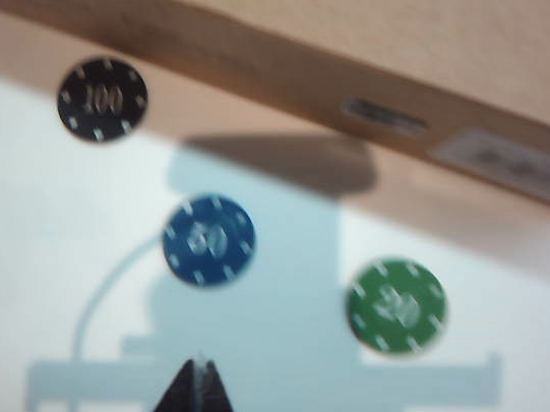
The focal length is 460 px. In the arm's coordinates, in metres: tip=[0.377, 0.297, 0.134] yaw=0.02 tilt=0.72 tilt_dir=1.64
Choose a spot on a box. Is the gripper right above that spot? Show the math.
Box: at (416, 46)
Spot straight below the gripper: (235, 312)
Error right in the image ≈ 0.055 m
Error up in the image ≈ 0.080 m
Image right, in the arm's axes = (cos(yaw), sin(yaw)) = (cos(0.02), sin(0.02)) = (1.000, 0.020)
Image up, in the arm's axes = (-sin(yaw), cos(yaw)) = (-0.020, 1.000)
Move = error right × image right + error up × image up = 0.055 × (1.000, 0.020) + 0.080 × (-0.020, 1.000) = (0.053, 0.081) m
New position = tip + move = (0.377, 0.297) + (0.053, 0.081) = (0.430, 0.378) m
Distance to move = √(0.053² + 0.081²) = 0.097 m
Lined up (within 0.02 m)? 0.097 ≥ 0.02, so no
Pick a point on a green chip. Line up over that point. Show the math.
Green chip: at (395, 299)
Spot straight below the gripper: (235, 312)
Error right in the image ≈ 0.065 m
Error up in the image ≈ 0.007 m
Image right, in the arm's axes = (cos(yaw), sin(yaw)) = (cos(0.02), sin(0.02)) = (1.000, 0.020)
Image up, in the arm's axes = (-sin(yaw), cos(yaw)) = (-0.020, 1.000)
Move = error right × image right + error up × image up = 0.065 × (1.000, 0.020) + 0.007 × (-0.020, 1.000) = (0.065, 0.008) m
New position = tip + move = (0.377, 0.297) + (0.065, 0.008) = (0.442, 0.305) m
Distance to move = √(0.065² + 0.008²) = 0.065 m
Lined up before the move (within 0.02 m)? 0.065 ≥ 0.02, so no
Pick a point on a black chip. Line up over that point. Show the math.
Black chip: at (102, 94)
Spot straight below the gripper: (235, 312)
Error right in the image ≈ -0.058 m
Error up in the image ≈ 0.091 m
Image right, in the arm's axes = (cos(yaw), sin(yaw)) = (cos(0.02), sin(0.02)) = (1.000, 0.020)
Image up, in the arm's axes = (-sin(yaw), cos(yaw)) = (-0.020, 1.000)
Move = error right × image right + error up × image up = -0.058 × (1.000, 0.020) + 0.091 × (-0.020, 1.000) = (-0.060, 0.090) m
New position = tip + move = (0.377, 0.297) + (-0.060, 0.090) = (0.317, 0.387) m
Distance to move = √((-0.060)² + 0.090²) = 0.108 m
Lined up before the move (within 0.02 m)? 0.108 ≥ 0.02, so no
